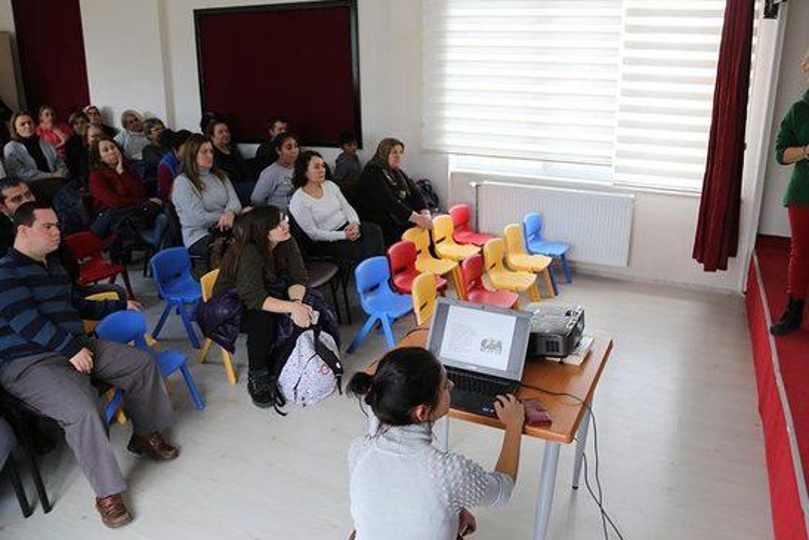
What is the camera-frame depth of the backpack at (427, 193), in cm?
591.0
